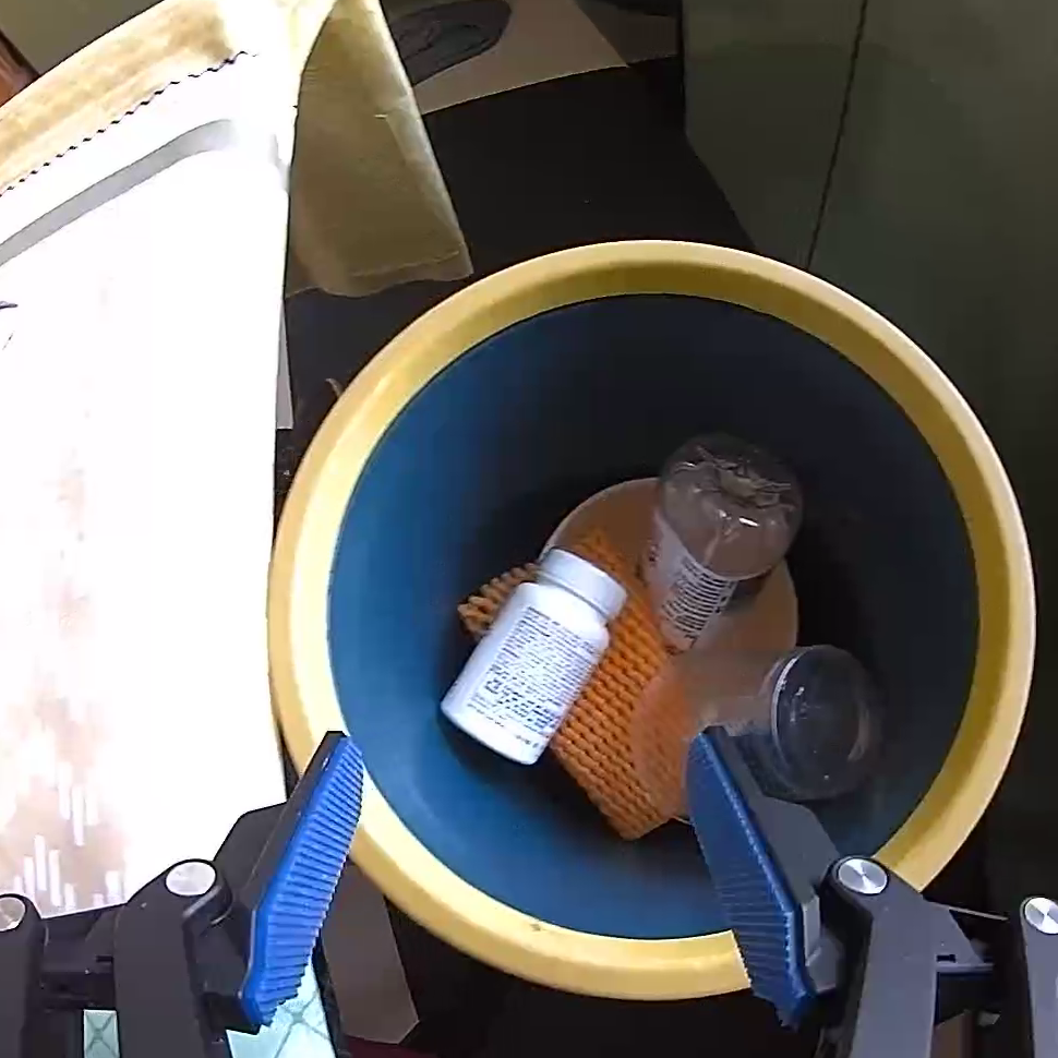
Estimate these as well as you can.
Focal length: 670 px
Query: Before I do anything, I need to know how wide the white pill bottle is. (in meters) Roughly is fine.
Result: 0.05 m
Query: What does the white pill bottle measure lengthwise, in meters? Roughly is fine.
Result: 0.08 m
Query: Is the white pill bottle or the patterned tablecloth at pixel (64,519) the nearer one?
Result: the patterned tablecloth
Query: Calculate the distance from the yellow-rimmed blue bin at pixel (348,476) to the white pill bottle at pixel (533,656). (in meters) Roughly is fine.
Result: 0.10 m
